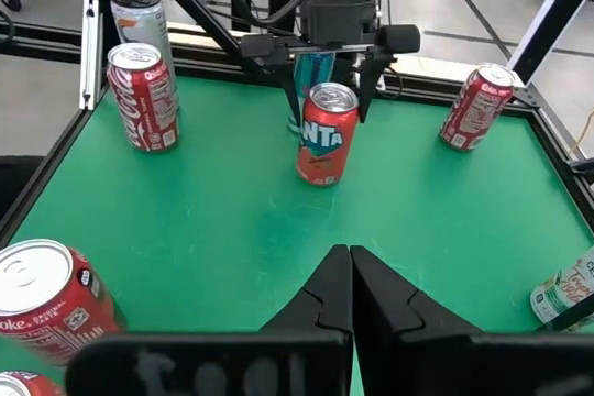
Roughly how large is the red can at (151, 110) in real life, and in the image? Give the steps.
Physical span ≈ 12.9 cm
Opposite edges: (129, 43), (164, 149)
Apparent span = √((164 - 129)² + (149 - 43)²) = 112 px
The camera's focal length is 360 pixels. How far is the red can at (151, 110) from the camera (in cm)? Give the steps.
Distance from the camera = focal length × physical span / apparent span = 360 × 12.9 / 112 = 41.5 cm
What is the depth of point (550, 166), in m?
0.580
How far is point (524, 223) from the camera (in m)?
0.490
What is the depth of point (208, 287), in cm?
36.4
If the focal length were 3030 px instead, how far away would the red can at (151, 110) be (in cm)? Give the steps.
Distance from the camera = focal length × physical span / apparent span = 3030 × 12.9 / 112 = 349.0 cm
